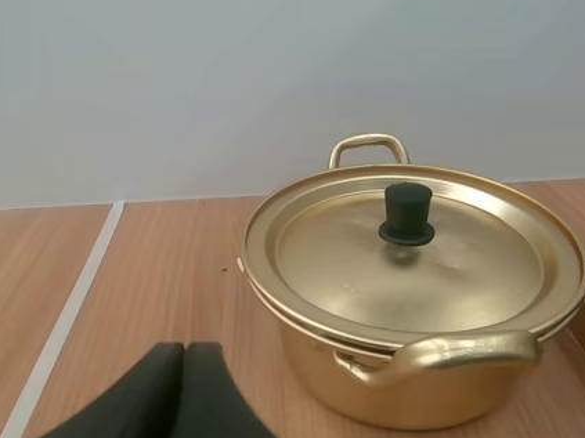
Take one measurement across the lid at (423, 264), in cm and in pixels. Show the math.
Physical span ≈ 16.8 cm
Endpoints: (270, 198), (561, 324)
Span in pixels = √((561 - 270)² + (324 - 198)²) = 317 px
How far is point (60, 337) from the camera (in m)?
0.348
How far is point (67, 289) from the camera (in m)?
0.394
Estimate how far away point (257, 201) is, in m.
0.489
